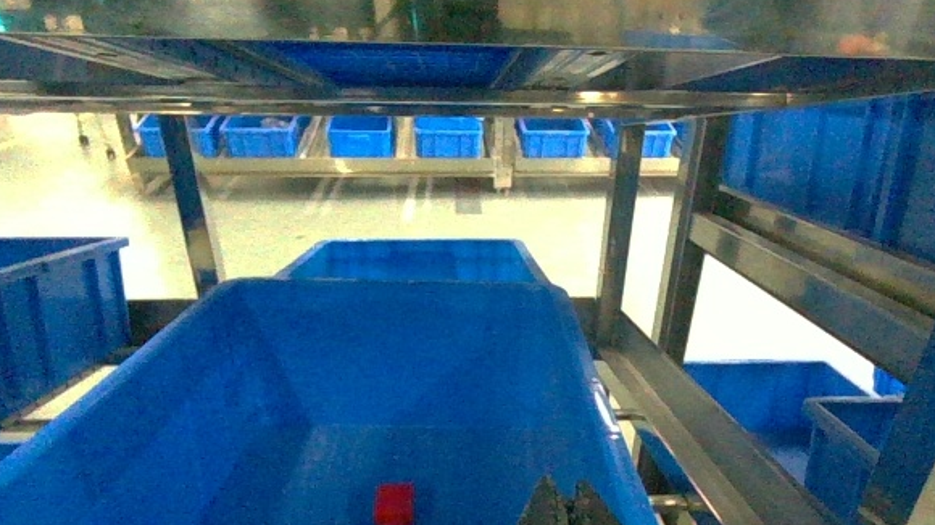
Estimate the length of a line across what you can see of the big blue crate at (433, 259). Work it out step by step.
Actual span ≈ 32.3 cm
Edges: (299, 258), (534, 261)
Span in the image = sqrt((534 - 299)^2 + (261 - 258)^2) = 235 px
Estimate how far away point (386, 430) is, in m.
0.67
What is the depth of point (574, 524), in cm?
8.7
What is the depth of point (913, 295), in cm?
55.5
